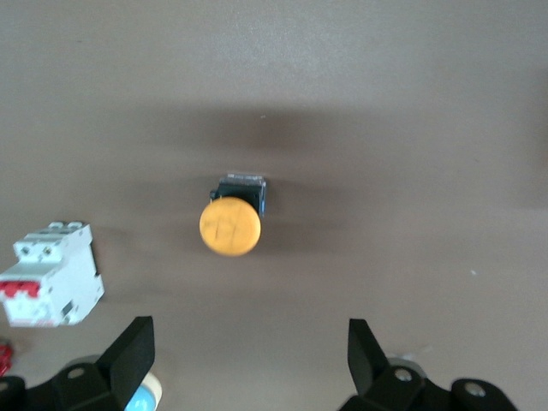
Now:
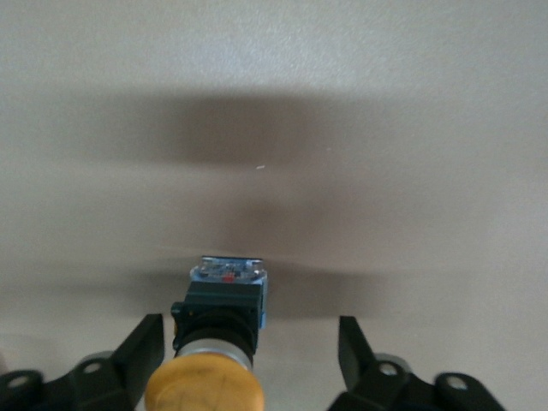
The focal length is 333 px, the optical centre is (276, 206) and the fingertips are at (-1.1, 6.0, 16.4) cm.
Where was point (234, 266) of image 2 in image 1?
[246, 178]
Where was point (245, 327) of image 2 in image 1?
[251, 201]
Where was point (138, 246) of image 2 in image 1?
[187, 166]
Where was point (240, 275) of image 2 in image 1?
[249, 182]
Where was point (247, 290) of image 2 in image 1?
[254, 187]
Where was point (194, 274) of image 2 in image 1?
[222, 180]
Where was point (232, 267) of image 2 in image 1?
[245, 179]
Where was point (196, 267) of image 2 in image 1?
[223, 178]
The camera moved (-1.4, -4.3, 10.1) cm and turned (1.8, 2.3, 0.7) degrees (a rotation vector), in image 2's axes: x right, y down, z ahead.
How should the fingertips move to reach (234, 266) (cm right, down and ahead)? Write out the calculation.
In image 1: (246, 178)
Lens distortion: small
Corrected for the turn = (246, 178) rotated by (-1.8, -2.3, -0.7) degrees = (232, 189)
Disparity in y = 189 - 266 = -77 px
Pixels from centre = 189 - 206 = -17 px
Depth = (focal length * move down - pixels from centre * move ahead) / disparity = (333 * (-4.3) - (-17) * 10.1) / (-77) = (-1431.9 - (-171.7)) / (-77) = -1260.2 / (-77) = 16.4 cm
Right of the camera = (x - centre x) * depth / focal length = (234 - 276) * 16.4 / 333 = -2.1 cm
Down from the camera = (y - centre y) * depth / focal length = (266 - 206) * 16.4 / 333 = 3.0 cm
Offset = (right, down, depth) - fingertips = (-2.1, 3.0, 16.4) - (-1.1, 6.0, 16.4) = (-1.0, -3.0, 0.0) cm
Would the fingertips close on that exact spot? no
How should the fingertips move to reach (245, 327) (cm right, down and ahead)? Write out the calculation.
In image 1: (251, 201)
Lens distortion: small
Corrected for the turn = (251, 201) rotated by (-1.8, -2.3, -0.7) degrees = (238, 212)
Disparity in y = 212 - 327 = -115 px
Pixels from centre = 212 - 206 = 6 px
Depth = (focal length * move down - pixels from centre * move ahead) / disparity = (333 * (-4.3) - 6 * 10.1) / (-115) = (-1431.9 - 60.6) / (-115) = -1492.5 / (-115) = 13.0 cm
Right of the camera = (x - centre x) * depth / focal length = (245 - 276) * 13.0 / 333 = -1.2 cm
Down from the camera = (y - centre y) * depth / focal length = (327 - 206) * 13.0 / 333 = 4.7 cm
Offset = (right, down, depth) - fingertips = (-1.2, 4.7, 13.0) - (-1.1, 6.0, 16.4) = (-0.1, -1.3, -3.4) cm
Would the fingertips close on that exact spot? maybe
